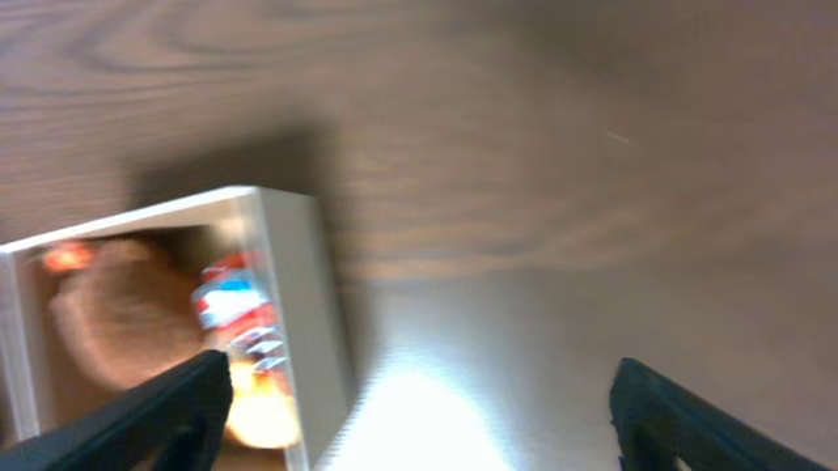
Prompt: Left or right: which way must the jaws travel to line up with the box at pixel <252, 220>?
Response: left

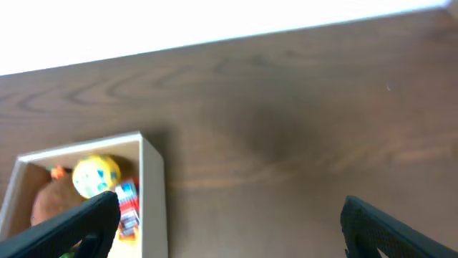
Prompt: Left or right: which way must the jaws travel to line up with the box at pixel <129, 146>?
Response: left

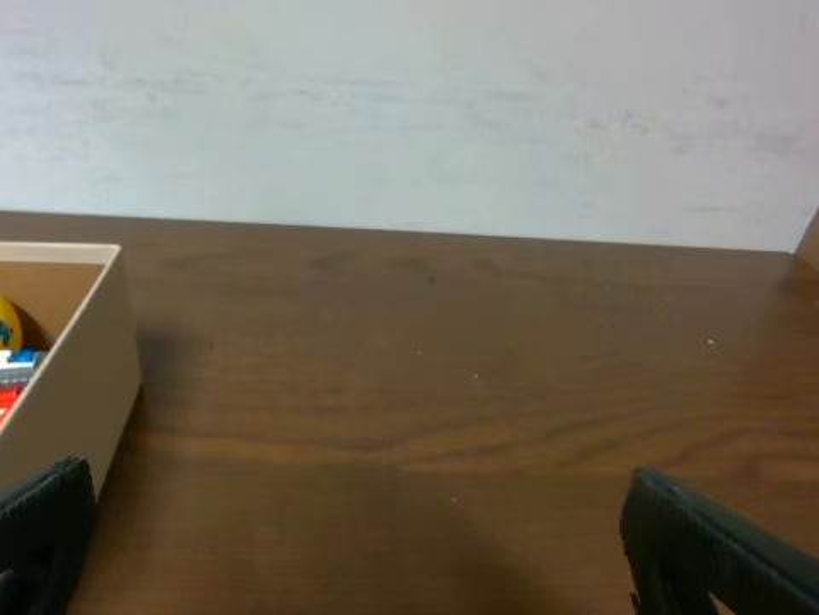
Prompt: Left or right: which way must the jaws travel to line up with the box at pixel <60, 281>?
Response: left

